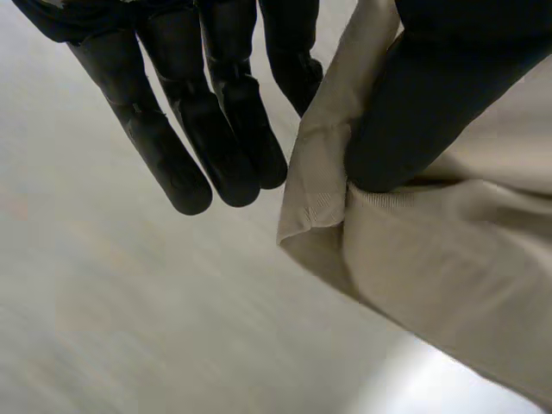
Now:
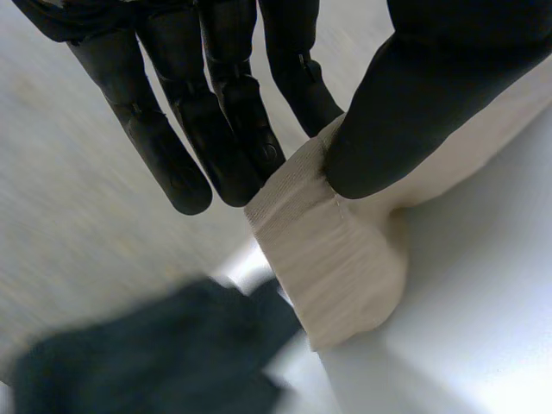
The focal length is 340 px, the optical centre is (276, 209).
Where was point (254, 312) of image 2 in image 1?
out of view
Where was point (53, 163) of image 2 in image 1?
[165, 300]
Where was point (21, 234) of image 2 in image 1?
[137, 378]
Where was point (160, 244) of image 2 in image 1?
[273, 375]
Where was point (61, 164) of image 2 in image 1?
[172, 300]
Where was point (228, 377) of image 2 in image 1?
out of view
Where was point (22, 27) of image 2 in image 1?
[137, 174]
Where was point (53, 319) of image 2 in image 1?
out of view
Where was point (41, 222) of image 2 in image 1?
[155, 364]
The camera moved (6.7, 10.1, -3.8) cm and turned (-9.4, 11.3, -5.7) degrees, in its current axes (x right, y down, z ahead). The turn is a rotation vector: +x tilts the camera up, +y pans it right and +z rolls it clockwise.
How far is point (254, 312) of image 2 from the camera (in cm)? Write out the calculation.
Match in image 1: out of view, so can't triangulate
Depth by eye ≈ 36.4 cm
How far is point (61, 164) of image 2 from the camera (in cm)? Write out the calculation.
Match in image 1: (172, 300)
Lens distortion: small
With the camera's turn undone = (172, 300) rotated by (9.4, -11.3, 5.7) degrees = (91, 233)
Parallax in y = 233 − 164 = 69 px
Pixels from centre = 233 − 209 = 24 px
Depth = (focal length × move down − pixels from centre × move ahead) ÷ parallax = (340 × 10.1 − 24 × (-3.8)) ÷ 69 = (3434 − (-91.2)) ÷ 69 = 3525.2 ÷ 69 = 51.1 cm
